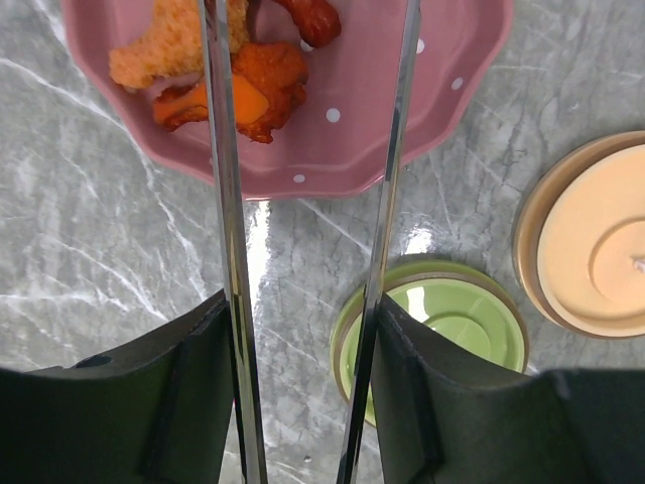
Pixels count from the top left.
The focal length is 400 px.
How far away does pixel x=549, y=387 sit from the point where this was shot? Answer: 3.5 centimetres
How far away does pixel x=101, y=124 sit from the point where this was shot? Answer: 20.4 centimetres
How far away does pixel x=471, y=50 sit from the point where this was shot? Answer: 17.9 centimetres
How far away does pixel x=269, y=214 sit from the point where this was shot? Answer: 21.7 centimetres
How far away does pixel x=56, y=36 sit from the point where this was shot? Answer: 19.2 centimetres
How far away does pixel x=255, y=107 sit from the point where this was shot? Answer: 16.5 centimetres
